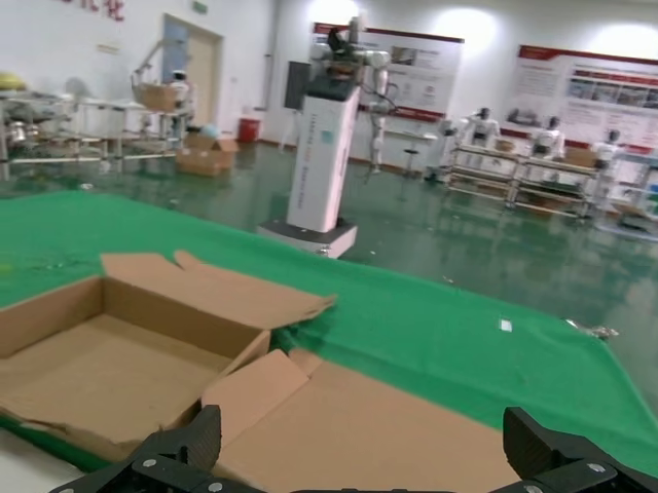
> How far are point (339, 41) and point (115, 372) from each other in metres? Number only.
2.51
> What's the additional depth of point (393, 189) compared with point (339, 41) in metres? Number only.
3.18
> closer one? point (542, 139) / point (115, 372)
point (115, 372)
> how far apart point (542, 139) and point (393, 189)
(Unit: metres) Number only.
2.34
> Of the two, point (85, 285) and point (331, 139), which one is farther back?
point (331, 139)
